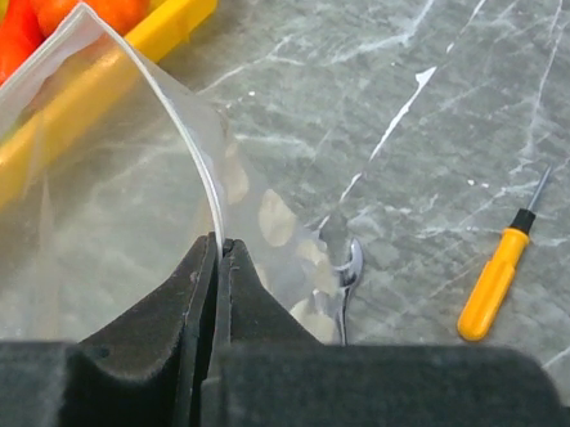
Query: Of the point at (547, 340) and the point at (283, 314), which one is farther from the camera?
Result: The point at (547, 340), I'd say.
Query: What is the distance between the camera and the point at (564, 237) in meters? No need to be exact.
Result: The point at (564, 237) sits about 0.41m away.
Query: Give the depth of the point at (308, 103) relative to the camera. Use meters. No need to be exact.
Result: Roughly 0.42m.
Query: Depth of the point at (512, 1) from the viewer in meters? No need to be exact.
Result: 0.48m from the camera.
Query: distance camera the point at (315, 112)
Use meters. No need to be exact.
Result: Somewhere near 0.42m.
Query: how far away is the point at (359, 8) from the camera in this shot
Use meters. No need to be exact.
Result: Around 0.46m.
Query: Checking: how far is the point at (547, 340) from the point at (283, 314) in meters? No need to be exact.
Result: 0.34m or so.
